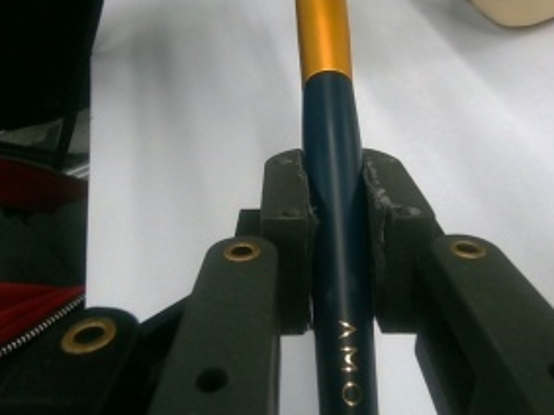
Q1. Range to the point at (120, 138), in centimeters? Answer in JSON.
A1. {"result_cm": 31.3}

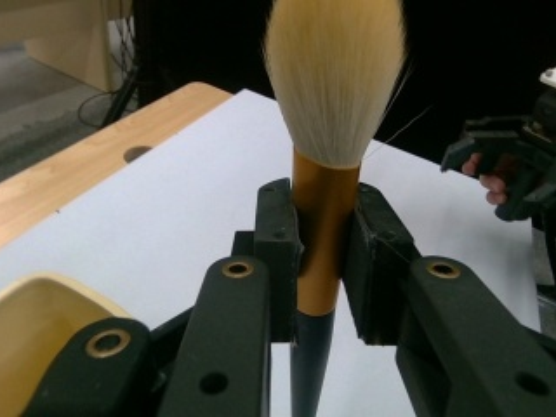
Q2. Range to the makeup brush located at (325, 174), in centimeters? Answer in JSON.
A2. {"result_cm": 8.7}

